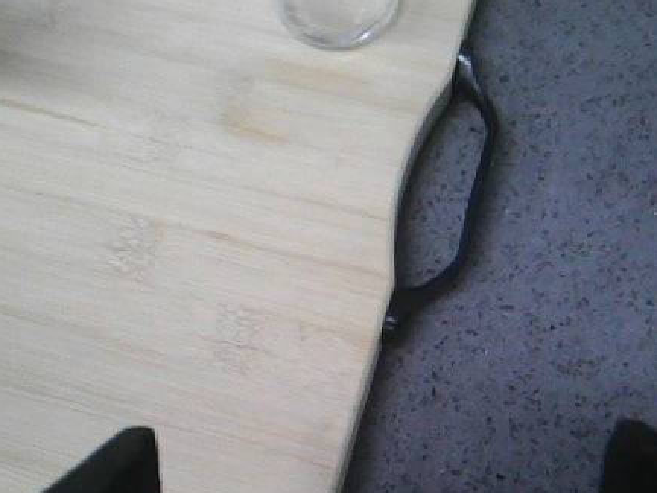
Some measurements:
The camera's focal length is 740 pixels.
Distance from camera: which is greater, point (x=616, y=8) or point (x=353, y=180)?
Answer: Point (x=616, y=8)
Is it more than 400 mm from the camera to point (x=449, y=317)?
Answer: No
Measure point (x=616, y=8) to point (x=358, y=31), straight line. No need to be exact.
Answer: Around 102 mm
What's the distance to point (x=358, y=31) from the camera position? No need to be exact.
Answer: Around 267 mm
